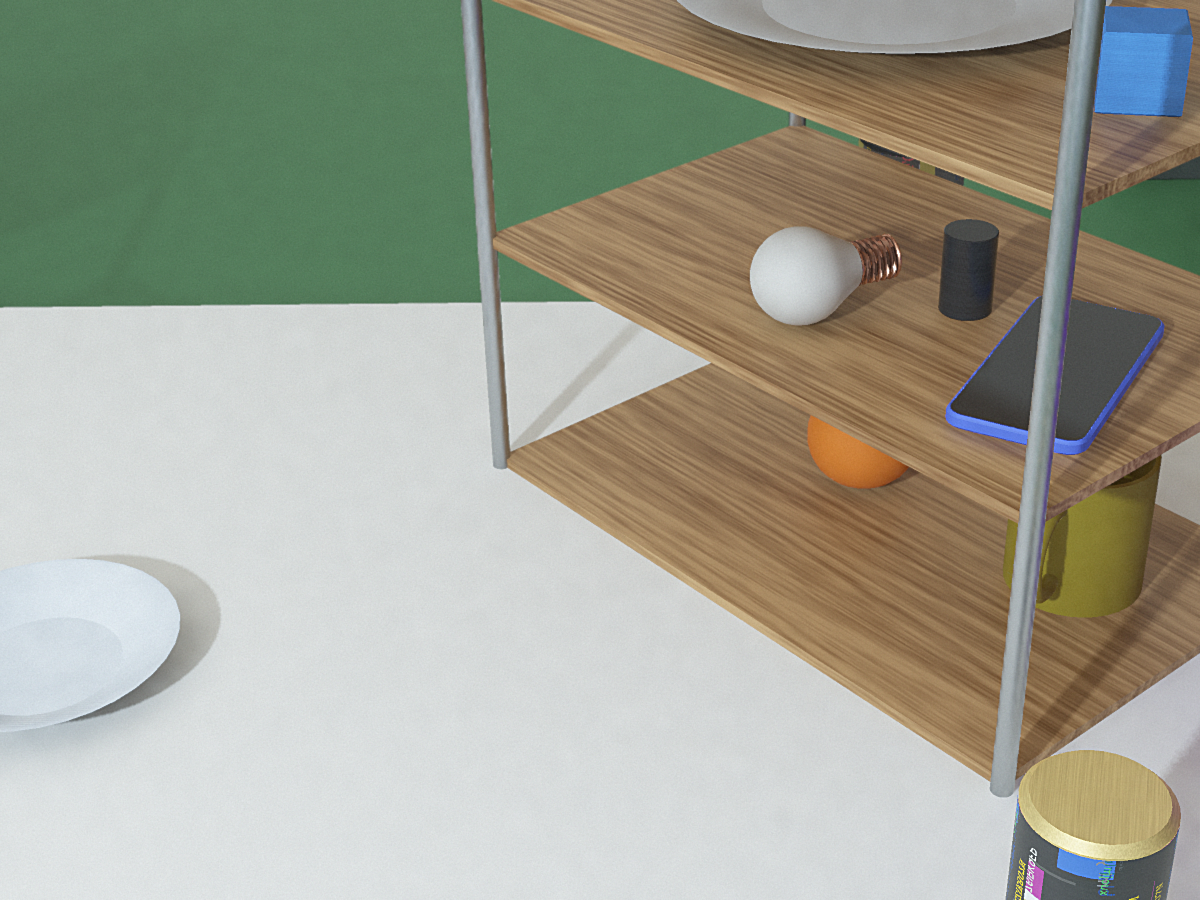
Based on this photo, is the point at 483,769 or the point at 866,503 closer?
the point at 483,769

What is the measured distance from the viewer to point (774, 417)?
4.153 ft

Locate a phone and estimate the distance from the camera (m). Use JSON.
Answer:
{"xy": [1087, 378], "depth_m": 0.958}

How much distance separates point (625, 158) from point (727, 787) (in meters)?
3.036

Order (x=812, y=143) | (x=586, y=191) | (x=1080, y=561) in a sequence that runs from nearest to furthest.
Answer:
(x=1080, y=561) < (x=812, y=143) < (x=586, y=191)

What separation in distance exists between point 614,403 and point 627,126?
282.5 centimetres

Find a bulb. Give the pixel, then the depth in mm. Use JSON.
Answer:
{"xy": [817, 271], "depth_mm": 1000}

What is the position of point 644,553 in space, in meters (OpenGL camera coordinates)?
(0.027, -0.064, -1.138)

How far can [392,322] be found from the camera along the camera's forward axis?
1.418 m

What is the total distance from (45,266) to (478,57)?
8.633 feet

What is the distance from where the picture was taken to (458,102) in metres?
4.199

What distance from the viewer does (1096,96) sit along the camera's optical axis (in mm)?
858

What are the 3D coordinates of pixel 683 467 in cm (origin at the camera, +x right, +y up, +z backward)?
(5.5, -1.2, -121.4)

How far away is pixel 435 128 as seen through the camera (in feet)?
13.343

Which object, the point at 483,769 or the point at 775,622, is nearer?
the point at 483,769

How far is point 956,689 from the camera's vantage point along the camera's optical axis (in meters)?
1.011

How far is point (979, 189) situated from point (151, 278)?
1.632 m

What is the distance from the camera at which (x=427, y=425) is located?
50.54 inches

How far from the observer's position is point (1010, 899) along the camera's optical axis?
796 millimetres
